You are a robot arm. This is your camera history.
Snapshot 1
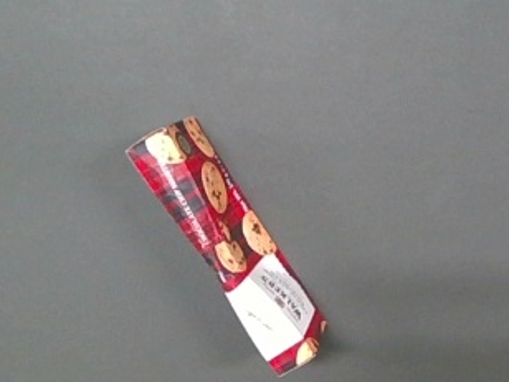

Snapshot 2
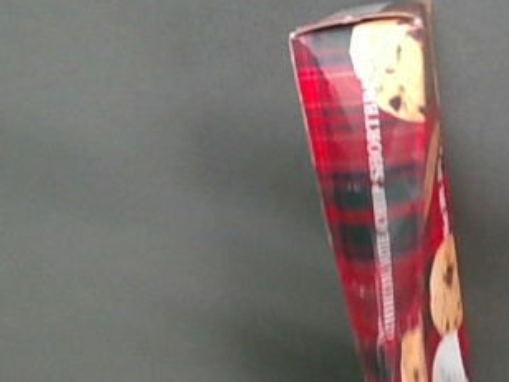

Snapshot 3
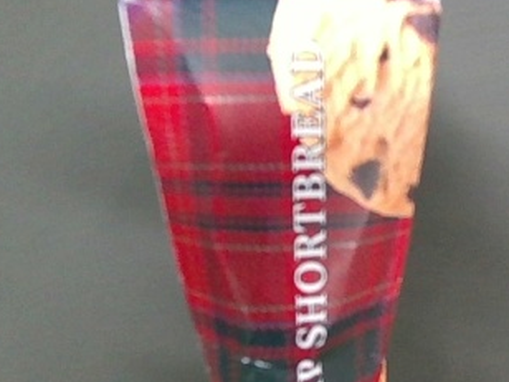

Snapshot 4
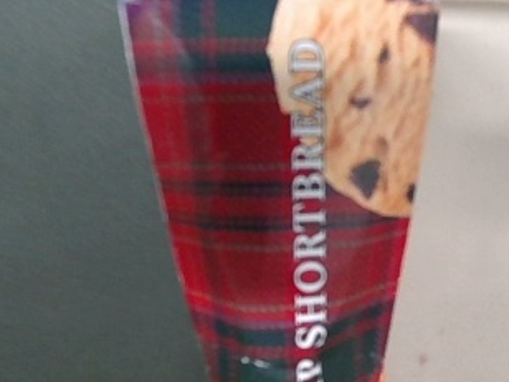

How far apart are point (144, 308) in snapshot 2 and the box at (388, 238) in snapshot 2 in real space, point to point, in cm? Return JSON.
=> {"value_cm": 16.4}
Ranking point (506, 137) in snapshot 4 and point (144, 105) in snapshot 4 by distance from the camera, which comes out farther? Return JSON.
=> {"value": "point (506, 137) in snapshot 4"}
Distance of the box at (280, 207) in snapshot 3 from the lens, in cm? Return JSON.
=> {"value_cm": 8.2}
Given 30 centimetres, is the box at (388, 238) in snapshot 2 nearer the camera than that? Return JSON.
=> {"value": true}
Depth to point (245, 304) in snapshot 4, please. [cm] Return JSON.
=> {"value_cm": 10.2}
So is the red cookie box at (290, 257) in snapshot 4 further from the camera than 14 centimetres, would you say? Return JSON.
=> {"value": false}
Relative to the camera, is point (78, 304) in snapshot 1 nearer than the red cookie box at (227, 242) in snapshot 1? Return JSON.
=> {"value": false}
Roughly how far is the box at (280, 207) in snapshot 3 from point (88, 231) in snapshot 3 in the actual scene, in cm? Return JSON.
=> {"value_cm": 15.8}
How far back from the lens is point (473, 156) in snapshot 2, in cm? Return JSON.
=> {"value_cm": 27.6}
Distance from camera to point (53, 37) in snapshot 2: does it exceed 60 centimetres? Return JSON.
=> {"value": false}
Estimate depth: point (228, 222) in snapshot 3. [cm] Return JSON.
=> {"value_cm": 8.5}
